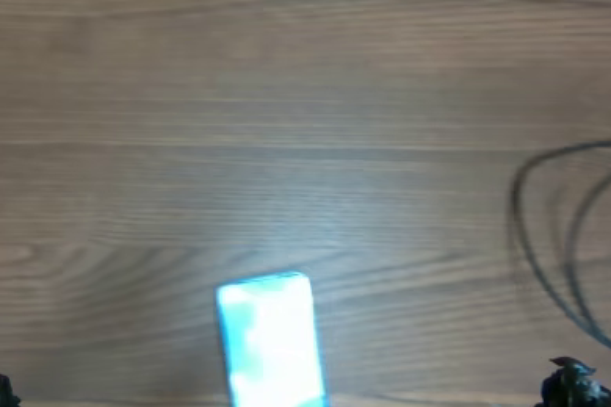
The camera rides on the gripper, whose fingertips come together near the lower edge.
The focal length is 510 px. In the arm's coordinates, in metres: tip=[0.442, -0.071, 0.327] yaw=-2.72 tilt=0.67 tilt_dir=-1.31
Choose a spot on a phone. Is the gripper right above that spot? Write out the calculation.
Phone: pixel (265, 302)
Going straight down, the gripper lands at: (211, 343)
Gap right in the image ≈ 0.042 m
Gap up in the image ≈ 0.033 m
Image right, in the arm's axes = (cos(yaw), sin(yaw)) = (cos(-2.72), sin(-2.72)) = (-0.912, -0.409)
Image up, in the arm's axes = (-sin(yaw), cos(yaw)) = (0.409, -0.912)
Move = gap right × image right + gap up × image up = 0.042 × (-0.912, -0.409) + 0.033 × (0.409, -0.912) = (-0.025, -0.047) m
New position = tip + move = (0.442, -0.071) + (-0.025, -0.047) = (0.417, -0.118) m
Distance to move = √((-0.025)² + (-0.047)²) = 0.053 m
Lined up (within 0.02 m)? 0.053 ≥ 0.02, so no
